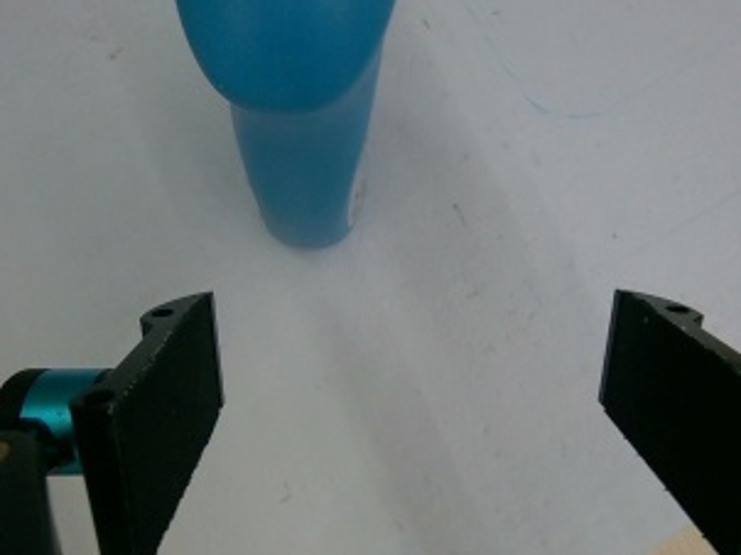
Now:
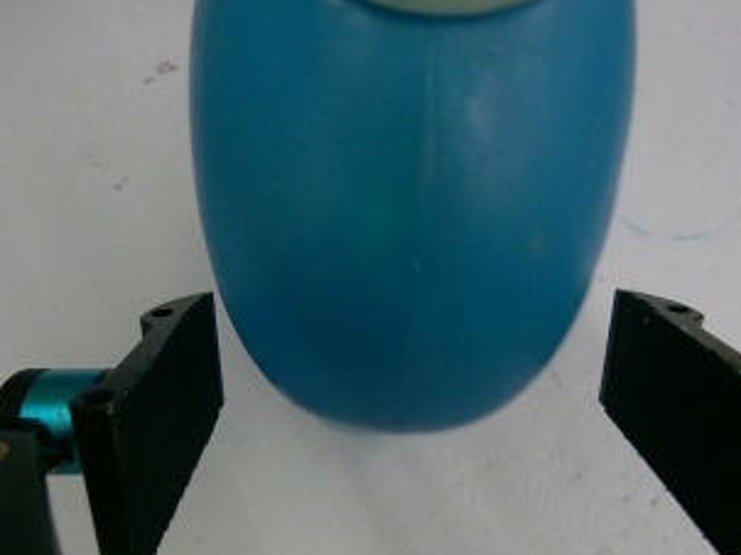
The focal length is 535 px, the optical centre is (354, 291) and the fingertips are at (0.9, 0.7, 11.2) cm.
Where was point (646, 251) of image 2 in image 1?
[547, 126]
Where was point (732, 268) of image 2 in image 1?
[618, 147]
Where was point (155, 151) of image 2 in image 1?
[144, 28]
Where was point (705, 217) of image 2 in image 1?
[599, 102]
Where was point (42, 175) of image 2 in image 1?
[49, 45]
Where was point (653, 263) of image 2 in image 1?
[552, 137]
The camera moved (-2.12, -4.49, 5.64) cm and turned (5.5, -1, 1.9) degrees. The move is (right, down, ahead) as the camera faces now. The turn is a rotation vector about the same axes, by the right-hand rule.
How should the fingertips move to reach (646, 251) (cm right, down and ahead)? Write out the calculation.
Same point in image 1: (547, 126)
Lens distortion: small
With the camera's turn undone = (547, 126) rotated by (-5.5, 1, -1.9) degrees = (548, 174)
Shift in x = 548 - 646 = -98 px
Pixels from centre = 548 - 354 = 194 px
Depth = (focal length * move right - pixels from centre * move ahead) / shift = (535 * (-2.12) - 194 * 5.64) / (-98) = (-1134.2 - 1094.16) / (-98) = -2228.36 / (-98) = 22.7 cm
Right of the camera = (x - centre x) * depth / focal length = (646 - 354) * 22.7 / 535 = 12.4 cm
Down from the camera = (y - centre y) * depth / focal length = (251 - 291) * 22.7 / 535 = -1.7 cm
Offset = (right, down, depth) - fingertips = (12.4, -1.7, 22.7) - (0.9, 0.7, 11.2) = (11.5, -2.4, 11.5) cm
If I closed now, would that point be between the fingertips? no
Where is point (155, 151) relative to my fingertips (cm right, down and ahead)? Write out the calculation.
Same point in image 1: (144, 28)
Lens distortion: small
With the camera's turn undone = (144, 28) rotated by (-5.5, 1, -1.9) degrees = (156, 97)
Shift in y = 97 - 151 = -54 px
Pixels from centre = 97 - 291 = -194 px
Depth = (focal length * move down - pixels from centre * move ahead) / shift = (535 * (-4.49) - (-194) * 5.64) / (-54) = (-2402.15 - (-1094.16)) / (-54) = -1307.99 / (-54) = 24.2 cm
Right of the camera = (x - centre x) * depth / focal length = (155 - 354) * 24.2 / 535 = -9.0 cm
Down from the camera = (y - centre y) * depth / focal length = (151 - 291) * 24.2 / 535 = -6.3 cm
Offset = (right, down, depth) - fingertips = (-9.0, -6.3, 24.2) - (0.9, 0.7, 11.2) = (-9.9, -7.0, 13.0) cm
If I closed now, would that point be between the fingertips? no
